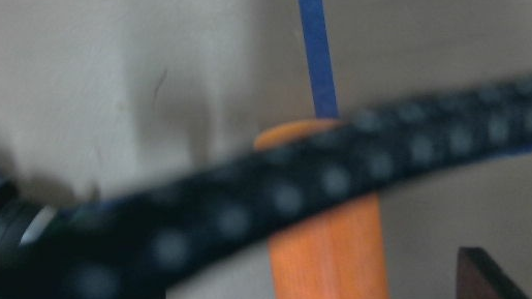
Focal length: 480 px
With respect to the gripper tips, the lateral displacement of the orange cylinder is 0.9 centimeters right.
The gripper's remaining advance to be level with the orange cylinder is 1.7 centimeters.
